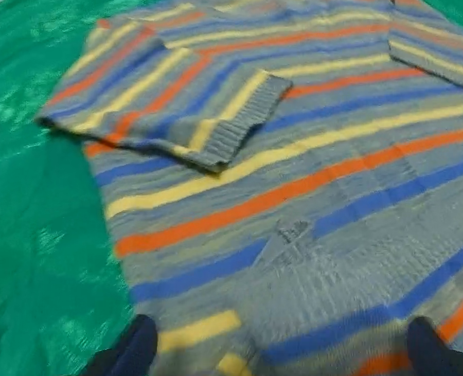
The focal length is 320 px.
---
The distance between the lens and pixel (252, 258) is 13.4 centimeters.
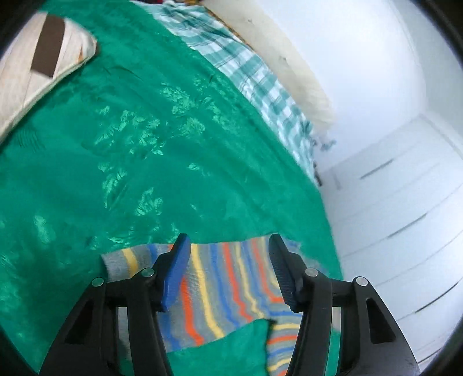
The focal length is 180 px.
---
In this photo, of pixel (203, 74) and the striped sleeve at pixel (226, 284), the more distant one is pixel (203, 74).
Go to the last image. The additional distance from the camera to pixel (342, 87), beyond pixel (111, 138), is 113.9 centimeters.
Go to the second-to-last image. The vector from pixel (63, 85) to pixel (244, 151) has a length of 15.9 centimeters.
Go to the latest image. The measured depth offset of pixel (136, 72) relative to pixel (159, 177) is 3.3 centimeters.
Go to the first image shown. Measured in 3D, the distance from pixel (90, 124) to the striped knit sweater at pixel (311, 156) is 13.5 centimeters.
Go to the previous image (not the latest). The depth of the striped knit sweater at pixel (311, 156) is 16.3 centimeters.
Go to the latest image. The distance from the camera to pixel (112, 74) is 17.1 centimeters.
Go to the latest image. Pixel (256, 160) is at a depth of 42.2 centimeters.
